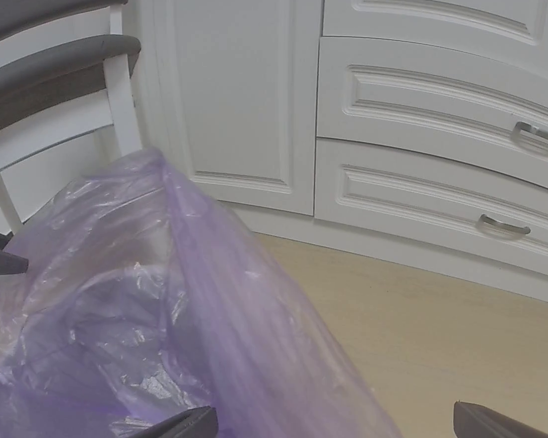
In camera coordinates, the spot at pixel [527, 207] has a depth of 335 mm.
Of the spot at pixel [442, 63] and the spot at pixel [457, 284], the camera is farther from the spot at pixel [457, 284].
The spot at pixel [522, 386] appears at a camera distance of 234 mm.
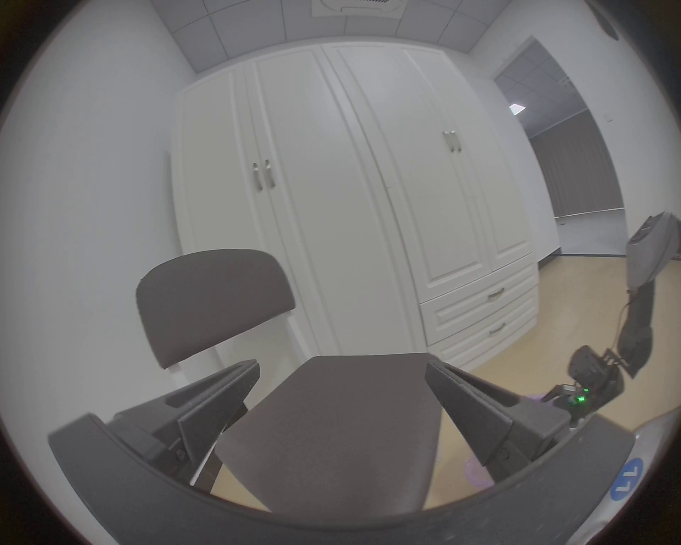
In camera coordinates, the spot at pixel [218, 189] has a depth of 565 mm.
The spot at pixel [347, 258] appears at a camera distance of 617 mm.
